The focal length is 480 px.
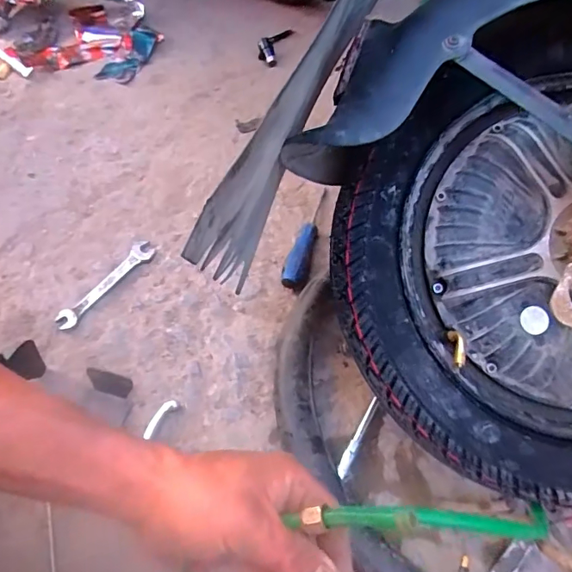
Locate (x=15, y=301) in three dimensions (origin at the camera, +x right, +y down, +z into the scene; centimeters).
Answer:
(-35.3, 2.1, 62.8)

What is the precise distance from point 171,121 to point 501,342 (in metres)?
0.67

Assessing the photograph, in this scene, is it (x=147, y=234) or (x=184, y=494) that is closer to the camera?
(x=184, y=494)

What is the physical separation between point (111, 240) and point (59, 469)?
1.494 ft

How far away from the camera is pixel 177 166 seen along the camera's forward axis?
74.4cm

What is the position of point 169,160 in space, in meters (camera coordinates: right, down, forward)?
(-0.184, -0.198, 0.758)

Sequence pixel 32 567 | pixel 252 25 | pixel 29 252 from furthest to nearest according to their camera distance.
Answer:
pixel 252 25
pixel 29 252
pixel 32 567

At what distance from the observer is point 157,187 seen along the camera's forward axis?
720 millimetres

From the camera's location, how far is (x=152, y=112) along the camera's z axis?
0.82 metres

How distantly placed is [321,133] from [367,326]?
0.453 ft

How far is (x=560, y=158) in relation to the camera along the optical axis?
34.8 cm

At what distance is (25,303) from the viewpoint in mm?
625

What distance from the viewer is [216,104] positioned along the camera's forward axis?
81.3 centimetres

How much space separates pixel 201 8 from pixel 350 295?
92.1 cm

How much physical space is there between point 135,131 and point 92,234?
218 millimetres

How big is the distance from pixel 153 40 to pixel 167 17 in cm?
12.6

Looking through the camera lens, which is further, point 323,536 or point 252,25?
point 252,25

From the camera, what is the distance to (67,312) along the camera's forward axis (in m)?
0.60

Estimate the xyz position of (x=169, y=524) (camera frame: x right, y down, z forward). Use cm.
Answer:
(-6.2, 12.7, 25.6)

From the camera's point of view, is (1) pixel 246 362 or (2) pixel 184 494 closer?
(2) pixel 184 494

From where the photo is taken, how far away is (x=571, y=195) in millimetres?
335

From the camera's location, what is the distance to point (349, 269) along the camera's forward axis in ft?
1.16

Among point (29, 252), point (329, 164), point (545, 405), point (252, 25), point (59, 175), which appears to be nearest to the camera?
point (545, 405)
